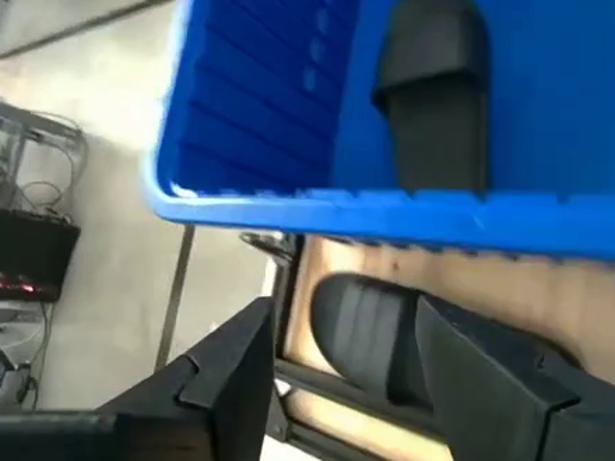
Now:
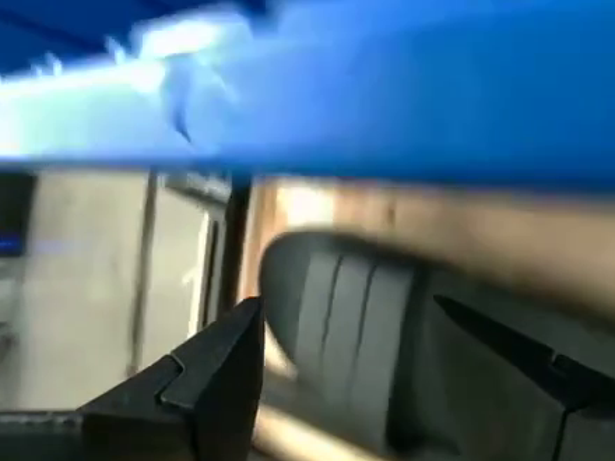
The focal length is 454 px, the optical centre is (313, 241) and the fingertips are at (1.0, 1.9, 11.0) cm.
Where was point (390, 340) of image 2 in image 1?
[390, 340]
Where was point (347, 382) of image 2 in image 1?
[363, 370]
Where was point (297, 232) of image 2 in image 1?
[336, 274]
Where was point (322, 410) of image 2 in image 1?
[346, 390]
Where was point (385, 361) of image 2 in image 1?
[386, 354]
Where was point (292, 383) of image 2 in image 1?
[328, 375]
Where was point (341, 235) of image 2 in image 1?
[364, 276]
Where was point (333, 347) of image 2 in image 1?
[356, 347]
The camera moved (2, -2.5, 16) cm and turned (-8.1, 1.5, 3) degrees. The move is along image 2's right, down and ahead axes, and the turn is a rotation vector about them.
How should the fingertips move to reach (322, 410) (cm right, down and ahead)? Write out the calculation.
Same point in image 1: (346, 390)
Lens distortion: small
Corrected for the turn = (346, 390) rotated by (8.1, -1.5, -3) degrees = (339, 320)
Shift in y = 320 - 410 = -90 px
Pixels from centre = 320 - 241 = 79 px
Depth = (focal length * move down - pixels from centre * move ahead) / shift = (454 * (-2.5) - 79 * 16) / (-90) = (-1135 - 1264) / (-90) = -2399 / (-90) = 26.7 cm
Right of the camera = (x - centre x) * depth / focal length = (322 - 313) * 26.7 / 454 = 0.5 cm
Down from the camera = (y - centre y) * depth / focal length = (410 - 241) * 26.7 / 454 = 9.9 cm
From the fingertips = (right, down, depth) - fingertips = (0.5, 9.9, 26.7) - (1.0, 1.9, 11.0) = (-0.5, 8.0, 15.7) cm
If I closed now, would that point be between the fingertips? no
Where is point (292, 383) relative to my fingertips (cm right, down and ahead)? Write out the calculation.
Same point in image 1: (328, 375)
Lens distortion: small
Corrected for the turn = (328, 375) rotated by (8.1, -1.5, -3) degrees = (321, 307)
Shift in y = 307 - 383 = -76 px
Pixels from centre = 307 - 241 = 66 px
Depth = (focal length * move down - pixels from centre * move ahead) / shift = (454 * (-2.5) - 66 * 16) / (-76) = (-1135 - 1056) / (-76) = -2191 / (-76) = 28.8 cm
Right of the camera = (x - centre x) * depth / focal length = (292 - 313) * 28.8 / 454 = -1.3 cm
Down from the camera = (y - centre y) * depth / focal length = (383 - 241) * 28.8 / 454 = 9.0 cm
From the fingertips = (right, down, depth) - fingertips = (-1.3, 9.0, 28.8) - (1.0, 1.9, 11.0) = (-2.3, 7.1, 17.8) cm
If I closed now, would that point be between the fingertips? no
